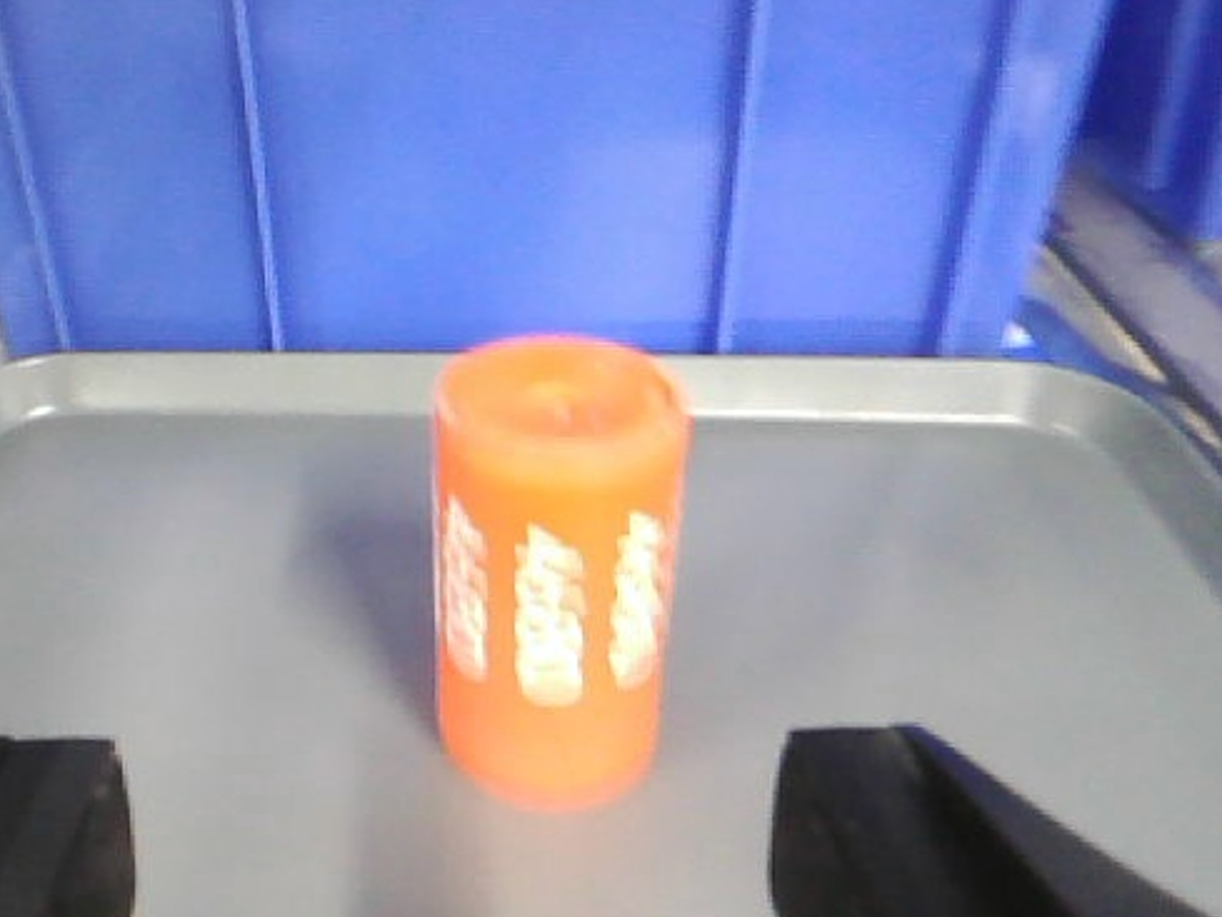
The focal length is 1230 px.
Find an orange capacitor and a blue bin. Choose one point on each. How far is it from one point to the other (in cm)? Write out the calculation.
Orange capacitor: pixel (561, 428), depth: about 21.4 cm
Blue bin: pixel (688, 133), depth: about 35.2 cm
Gap across the image: about 10.2 cm
Depth gap = 35.2 - 21.4 = 13.8 cm
Total distance = sqrt(gap across the image^2 + depth gap^2) = sqrt(10.2^2 + 13.8^2) = 17.2 cm
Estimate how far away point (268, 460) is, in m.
0.362
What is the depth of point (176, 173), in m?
0.361
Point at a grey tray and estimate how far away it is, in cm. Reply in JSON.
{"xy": [166, 553], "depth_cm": 32.7}
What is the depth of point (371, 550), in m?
0.324
